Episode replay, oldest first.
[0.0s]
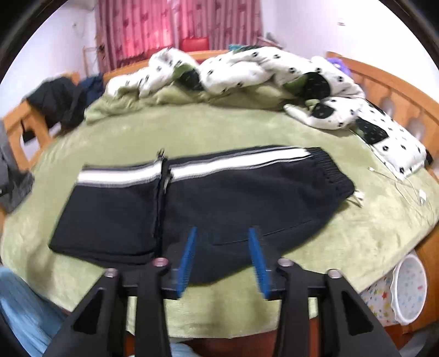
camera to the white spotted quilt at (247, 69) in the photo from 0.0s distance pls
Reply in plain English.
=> Approximately 21.4 in.
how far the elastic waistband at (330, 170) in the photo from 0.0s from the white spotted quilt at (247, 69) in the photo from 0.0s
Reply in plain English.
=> I get 20.2 in.
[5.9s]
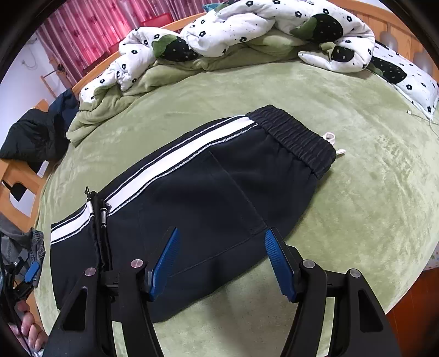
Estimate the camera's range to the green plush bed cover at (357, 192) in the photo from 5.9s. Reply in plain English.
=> I'd say 7.3 in.
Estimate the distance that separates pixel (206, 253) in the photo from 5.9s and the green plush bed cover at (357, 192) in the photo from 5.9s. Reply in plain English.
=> 8.8 in
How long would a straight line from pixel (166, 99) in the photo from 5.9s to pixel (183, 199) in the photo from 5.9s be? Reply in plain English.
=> Approximately 16.0 in.
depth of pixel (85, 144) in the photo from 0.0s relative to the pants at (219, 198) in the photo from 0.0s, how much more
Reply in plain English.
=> By about 9.2 in.
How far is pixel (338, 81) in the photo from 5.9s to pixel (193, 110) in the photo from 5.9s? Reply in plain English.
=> Somewhere around 16.9 in.
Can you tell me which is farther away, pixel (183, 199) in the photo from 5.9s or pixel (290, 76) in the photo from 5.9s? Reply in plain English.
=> Pixel (290, 76) in the photo from 5.9s.
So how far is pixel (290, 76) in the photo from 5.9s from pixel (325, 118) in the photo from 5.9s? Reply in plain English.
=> Somewhere around 8.6 in.
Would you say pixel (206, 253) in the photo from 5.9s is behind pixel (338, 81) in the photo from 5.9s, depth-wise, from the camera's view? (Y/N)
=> N
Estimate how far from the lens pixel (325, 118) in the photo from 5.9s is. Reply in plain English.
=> 10.7 in or so.
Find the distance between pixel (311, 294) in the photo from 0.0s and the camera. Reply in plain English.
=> Its depth is about 2.4 in.
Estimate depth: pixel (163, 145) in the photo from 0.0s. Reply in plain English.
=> I'd say 18.2 in.
